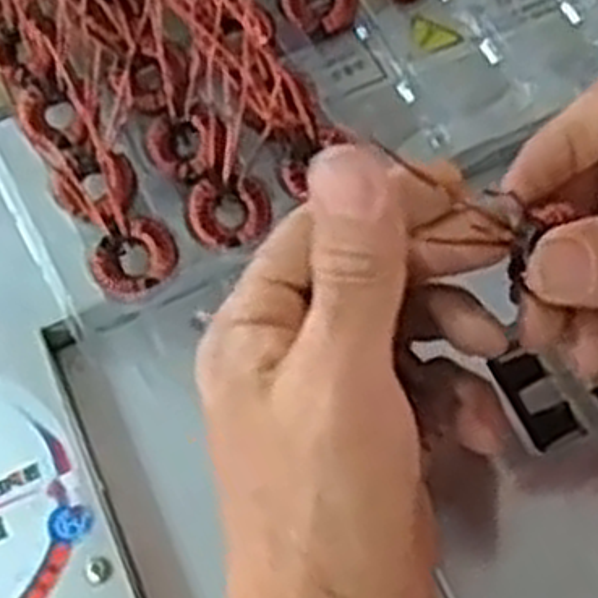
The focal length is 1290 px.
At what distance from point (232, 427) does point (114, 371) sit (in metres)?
0.106

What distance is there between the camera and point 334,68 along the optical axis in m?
0.456

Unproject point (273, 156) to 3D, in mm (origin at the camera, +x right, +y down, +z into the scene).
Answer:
(-9, -47, 427)

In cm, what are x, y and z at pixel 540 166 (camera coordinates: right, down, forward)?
(6.8, -3.8, 36.1)

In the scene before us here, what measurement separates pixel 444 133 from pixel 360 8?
0.192ft

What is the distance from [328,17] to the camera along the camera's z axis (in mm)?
462

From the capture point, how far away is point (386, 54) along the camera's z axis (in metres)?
0.461

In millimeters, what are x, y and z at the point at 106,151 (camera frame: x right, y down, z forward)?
(-65, -50, 439)

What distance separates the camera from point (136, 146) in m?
0.439

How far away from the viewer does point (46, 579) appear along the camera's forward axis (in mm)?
384

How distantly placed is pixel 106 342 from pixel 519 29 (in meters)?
0.183

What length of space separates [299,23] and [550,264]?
0.161 metres

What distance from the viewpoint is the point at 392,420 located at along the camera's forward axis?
325 millimetres

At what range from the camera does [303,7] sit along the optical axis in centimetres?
46.2

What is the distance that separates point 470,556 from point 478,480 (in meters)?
0.024

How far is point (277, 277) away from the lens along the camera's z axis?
1.149 ft

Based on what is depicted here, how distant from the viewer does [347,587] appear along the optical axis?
0.315 metres
